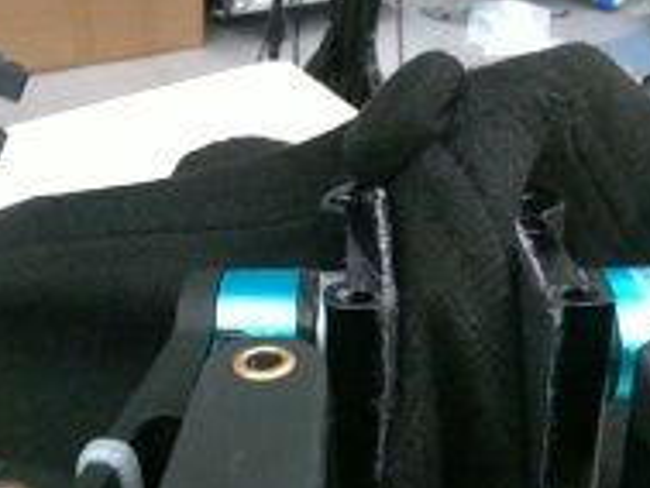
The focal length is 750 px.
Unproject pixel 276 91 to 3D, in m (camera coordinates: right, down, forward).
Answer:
(-0.052, -0.169, 0.819)

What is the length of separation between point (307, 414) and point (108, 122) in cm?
72.4

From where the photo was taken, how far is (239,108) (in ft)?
2.564

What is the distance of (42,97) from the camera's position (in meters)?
1.829

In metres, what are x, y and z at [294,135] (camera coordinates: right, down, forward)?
(-0.030, -0.109, 0.749)

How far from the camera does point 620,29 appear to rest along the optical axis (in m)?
2.537

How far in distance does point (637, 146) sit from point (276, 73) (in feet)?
2.454

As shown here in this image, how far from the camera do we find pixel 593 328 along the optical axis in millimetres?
79

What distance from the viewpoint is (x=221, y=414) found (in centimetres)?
6.5

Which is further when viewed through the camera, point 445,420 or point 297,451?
point 445,420

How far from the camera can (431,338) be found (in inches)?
3.65

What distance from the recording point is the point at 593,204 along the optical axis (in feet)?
0.425

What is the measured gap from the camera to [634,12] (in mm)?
2682

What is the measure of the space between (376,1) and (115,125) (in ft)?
2.789

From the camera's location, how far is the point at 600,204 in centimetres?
13.0

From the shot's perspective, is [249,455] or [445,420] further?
[445,420]

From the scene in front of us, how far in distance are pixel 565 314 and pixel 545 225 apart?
0.074 feet

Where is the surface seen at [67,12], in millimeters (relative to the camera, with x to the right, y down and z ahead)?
(-639, -578, 1849)

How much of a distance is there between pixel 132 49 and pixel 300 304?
204.9 centimetres

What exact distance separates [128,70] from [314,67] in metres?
0.650
